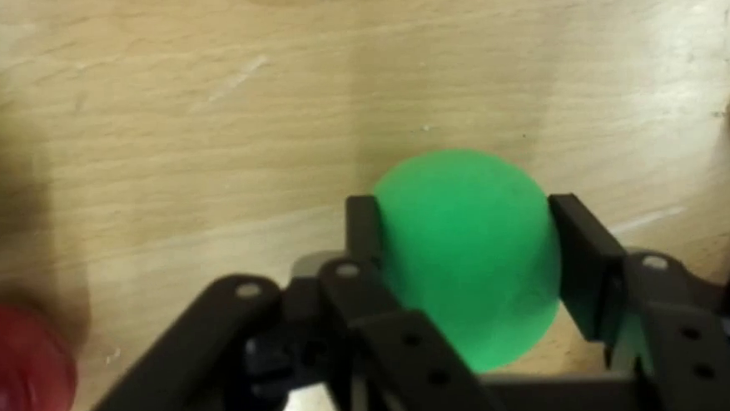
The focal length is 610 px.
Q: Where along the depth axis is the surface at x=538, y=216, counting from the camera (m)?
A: 0.149
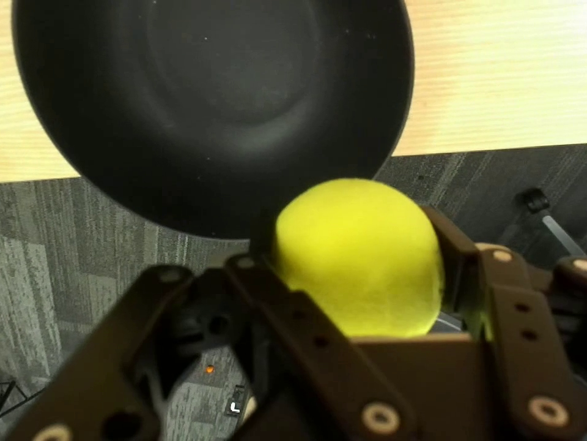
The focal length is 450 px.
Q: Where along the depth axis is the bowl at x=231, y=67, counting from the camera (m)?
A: 0.254
